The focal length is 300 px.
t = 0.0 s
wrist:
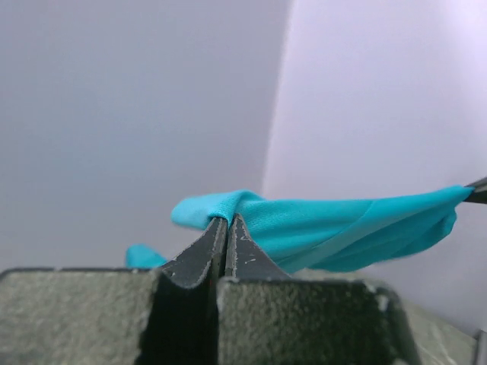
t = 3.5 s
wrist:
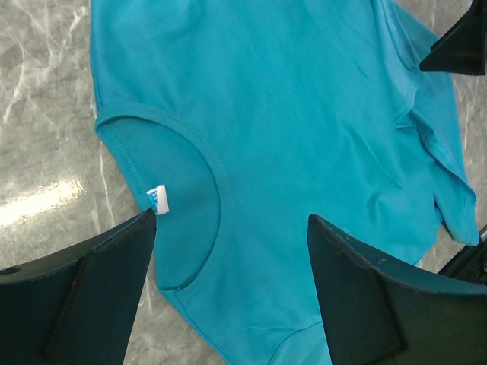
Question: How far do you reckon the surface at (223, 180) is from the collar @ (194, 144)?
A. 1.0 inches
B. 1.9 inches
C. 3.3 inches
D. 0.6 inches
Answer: B

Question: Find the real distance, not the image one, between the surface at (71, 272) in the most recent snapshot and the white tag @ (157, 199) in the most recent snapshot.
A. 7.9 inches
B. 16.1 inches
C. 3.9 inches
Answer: A

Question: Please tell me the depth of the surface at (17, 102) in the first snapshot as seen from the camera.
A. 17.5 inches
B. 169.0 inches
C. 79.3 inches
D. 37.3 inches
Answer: A

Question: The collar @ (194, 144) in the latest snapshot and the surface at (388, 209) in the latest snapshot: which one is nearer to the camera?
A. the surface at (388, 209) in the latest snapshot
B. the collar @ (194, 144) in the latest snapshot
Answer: B

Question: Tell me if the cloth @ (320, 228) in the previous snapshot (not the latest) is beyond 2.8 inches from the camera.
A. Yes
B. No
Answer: A

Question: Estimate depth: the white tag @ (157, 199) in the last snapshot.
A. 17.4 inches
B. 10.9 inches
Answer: B

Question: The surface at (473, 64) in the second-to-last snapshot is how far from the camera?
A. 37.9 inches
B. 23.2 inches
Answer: B

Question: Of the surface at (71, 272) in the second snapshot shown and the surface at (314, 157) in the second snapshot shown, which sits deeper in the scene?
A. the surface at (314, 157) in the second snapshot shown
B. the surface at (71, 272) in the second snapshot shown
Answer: A

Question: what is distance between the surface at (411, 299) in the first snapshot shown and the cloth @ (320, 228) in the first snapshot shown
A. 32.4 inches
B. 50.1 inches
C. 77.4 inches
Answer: A

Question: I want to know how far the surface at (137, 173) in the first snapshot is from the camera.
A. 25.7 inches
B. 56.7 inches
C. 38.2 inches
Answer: A

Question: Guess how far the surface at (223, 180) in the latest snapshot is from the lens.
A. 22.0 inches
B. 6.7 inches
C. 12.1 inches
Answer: C

